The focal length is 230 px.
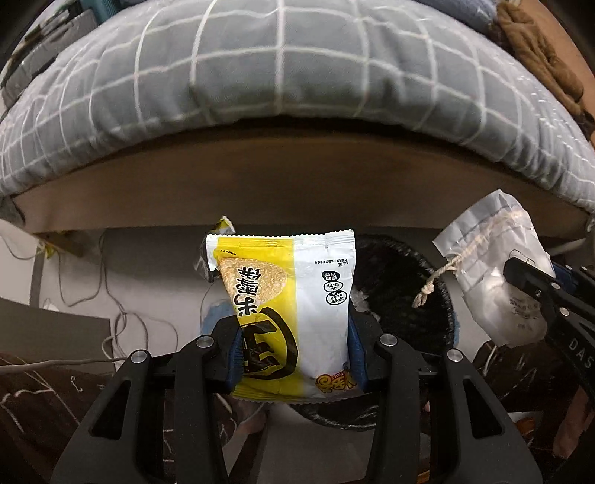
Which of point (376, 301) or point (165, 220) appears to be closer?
point (165, 220)

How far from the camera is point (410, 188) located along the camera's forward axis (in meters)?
0.225

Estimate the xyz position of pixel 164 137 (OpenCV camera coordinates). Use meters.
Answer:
(-0.110, -0.090, 0.154)

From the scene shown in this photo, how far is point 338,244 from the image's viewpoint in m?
0.128

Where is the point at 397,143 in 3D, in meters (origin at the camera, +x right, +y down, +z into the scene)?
(0.086, -0.085, 0.165)

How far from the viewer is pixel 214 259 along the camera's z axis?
119 millimetres

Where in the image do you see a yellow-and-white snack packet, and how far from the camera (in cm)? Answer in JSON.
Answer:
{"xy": [286, 317], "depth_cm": 9.3}

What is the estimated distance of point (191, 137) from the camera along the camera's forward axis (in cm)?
15.8

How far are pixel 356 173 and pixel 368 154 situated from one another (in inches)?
1.14

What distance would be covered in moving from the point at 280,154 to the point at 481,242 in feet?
0.562

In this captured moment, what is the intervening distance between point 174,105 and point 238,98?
0.042 metres

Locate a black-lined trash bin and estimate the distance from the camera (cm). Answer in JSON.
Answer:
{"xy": [405, 298], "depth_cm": 37.0}

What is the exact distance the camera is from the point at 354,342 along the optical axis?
0.080m

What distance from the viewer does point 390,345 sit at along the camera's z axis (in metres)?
0.072

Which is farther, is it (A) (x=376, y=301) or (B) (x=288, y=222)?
(A) (x=376, y=301)

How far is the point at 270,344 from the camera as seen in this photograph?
8.6 cm

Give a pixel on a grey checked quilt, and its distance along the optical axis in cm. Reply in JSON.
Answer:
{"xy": [283, 67], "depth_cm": 9.4}

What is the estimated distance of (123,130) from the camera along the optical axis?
114 millimetres

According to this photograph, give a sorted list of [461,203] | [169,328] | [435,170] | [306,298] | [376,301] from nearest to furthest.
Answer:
1. [306,298]
2. [435,170]
3. [461,203]
4. [376,301]
5. [169,328]

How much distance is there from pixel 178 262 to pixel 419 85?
61.1 centimetres
